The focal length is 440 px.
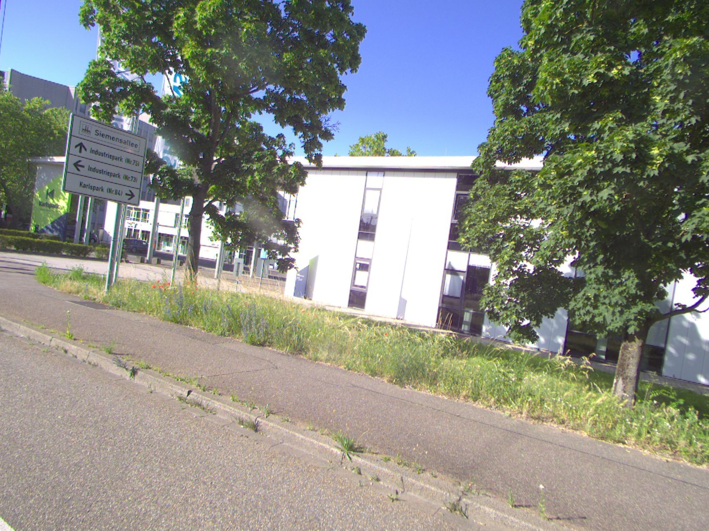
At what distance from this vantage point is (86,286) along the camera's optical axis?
1387 cm

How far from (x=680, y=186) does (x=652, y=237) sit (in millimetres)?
2655

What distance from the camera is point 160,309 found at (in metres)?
9.80

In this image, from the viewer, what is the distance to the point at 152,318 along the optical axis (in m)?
9.37

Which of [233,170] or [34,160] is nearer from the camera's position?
[233,170]

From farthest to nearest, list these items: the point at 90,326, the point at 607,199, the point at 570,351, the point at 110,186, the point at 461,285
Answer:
1. the point at 461,285
2. the point at 570,351
3. the point at 110,186
4. the point at 90,326
5. the point at 607,199

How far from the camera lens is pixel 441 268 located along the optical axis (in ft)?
72.6

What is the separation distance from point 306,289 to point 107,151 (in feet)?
53.1

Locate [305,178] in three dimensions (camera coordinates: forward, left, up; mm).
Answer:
(12729, 1424, 2401)

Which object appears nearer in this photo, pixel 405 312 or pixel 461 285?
pixel 461 285

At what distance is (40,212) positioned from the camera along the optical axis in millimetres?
46367

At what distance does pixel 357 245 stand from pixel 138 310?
15888 mm

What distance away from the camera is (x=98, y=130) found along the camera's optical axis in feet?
35.8

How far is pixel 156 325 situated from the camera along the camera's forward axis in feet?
27.7

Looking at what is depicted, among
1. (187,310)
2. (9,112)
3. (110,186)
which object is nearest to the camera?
(187,310)

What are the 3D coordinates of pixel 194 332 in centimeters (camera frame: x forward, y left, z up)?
(826, 301, -122)

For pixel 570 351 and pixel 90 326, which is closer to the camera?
pixel 90 326

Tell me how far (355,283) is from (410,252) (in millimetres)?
3759

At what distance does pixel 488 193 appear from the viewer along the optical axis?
10.5 meters

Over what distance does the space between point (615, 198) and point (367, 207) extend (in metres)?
20.2

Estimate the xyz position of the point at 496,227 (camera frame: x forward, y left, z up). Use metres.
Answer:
(9.16, -2.99, 0.78)

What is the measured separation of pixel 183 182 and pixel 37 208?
42761 mm

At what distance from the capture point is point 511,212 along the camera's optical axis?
9.37 metres
